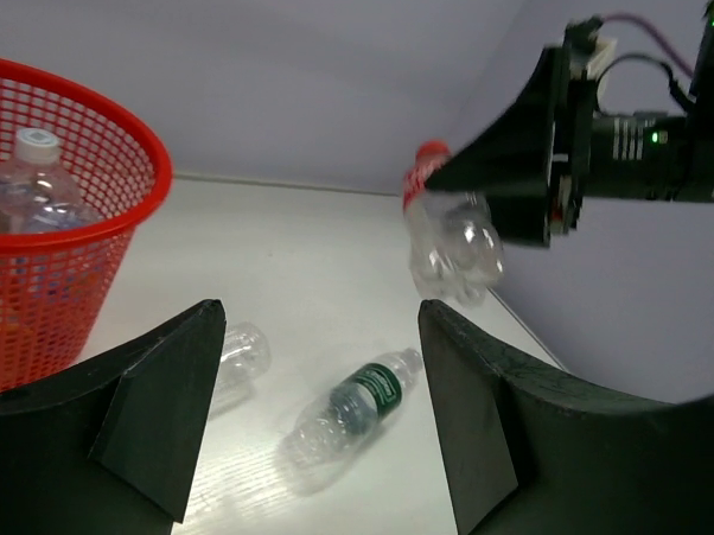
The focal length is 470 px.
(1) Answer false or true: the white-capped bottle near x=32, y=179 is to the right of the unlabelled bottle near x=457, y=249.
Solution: false
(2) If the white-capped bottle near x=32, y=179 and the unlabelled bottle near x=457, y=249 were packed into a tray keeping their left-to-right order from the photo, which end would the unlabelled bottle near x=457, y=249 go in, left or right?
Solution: right
